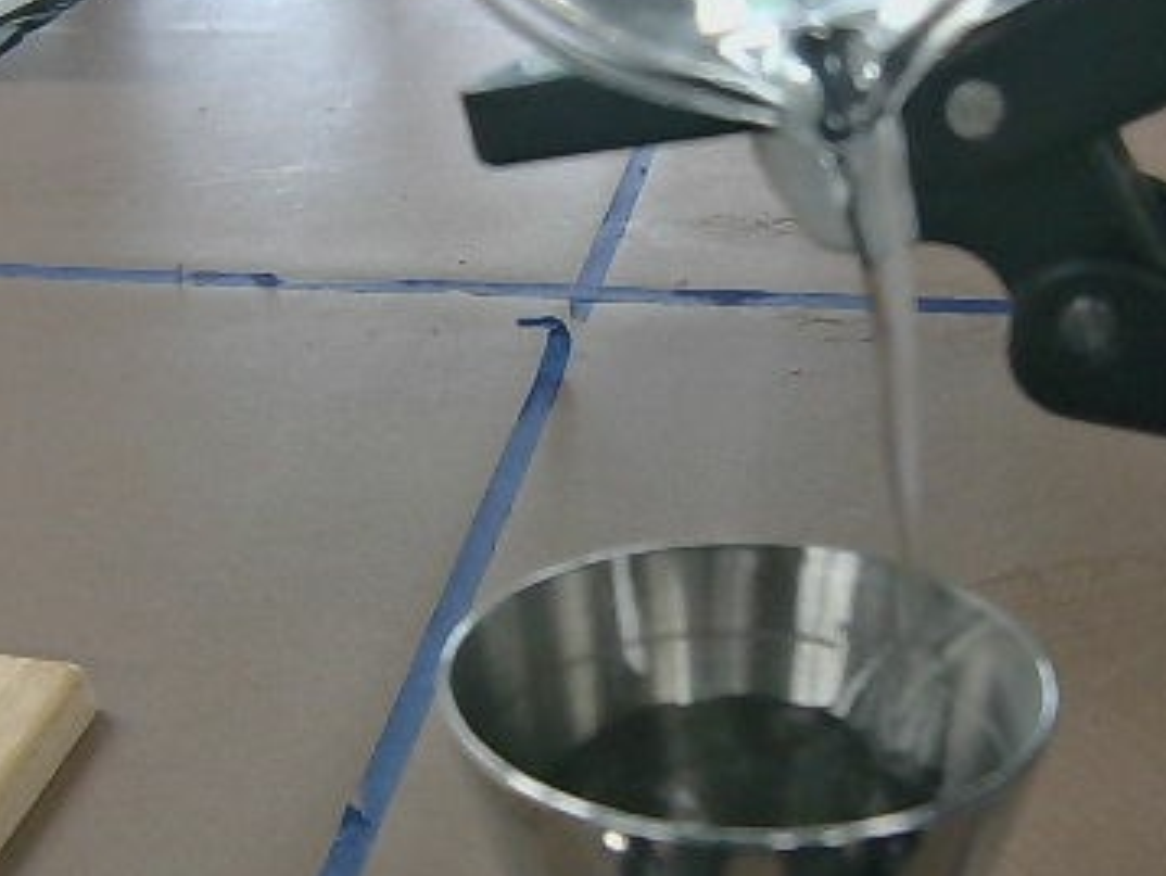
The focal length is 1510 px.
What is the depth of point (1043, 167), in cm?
12.3
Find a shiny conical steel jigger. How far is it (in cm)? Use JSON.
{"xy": [750, 757], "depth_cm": 15.2}
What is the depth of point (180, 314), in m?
0.609
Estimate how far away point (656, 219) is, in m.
0.652
